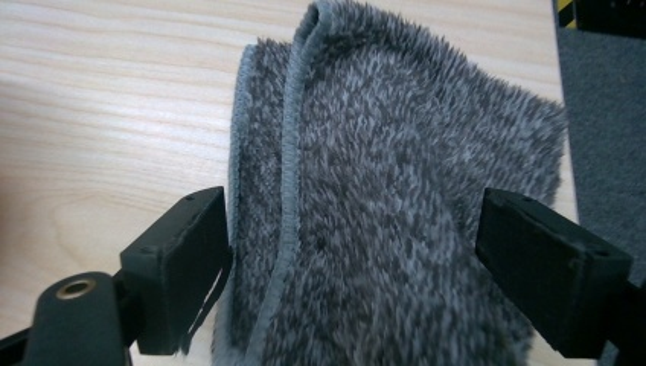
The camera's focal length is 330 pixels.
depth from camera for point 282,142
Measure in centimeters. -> Depth: 12.5 cm.
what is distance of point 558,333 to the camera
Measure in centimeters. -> Around 6.6 cm.
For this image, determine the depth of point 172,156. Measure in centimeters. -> It's about 14.7 cm away.
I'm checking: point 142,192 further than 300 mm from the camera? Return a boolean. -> False
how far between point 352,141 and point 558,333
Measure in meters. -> Estimated: 0.082 m.
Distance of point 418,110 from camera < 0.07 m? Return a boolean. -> False
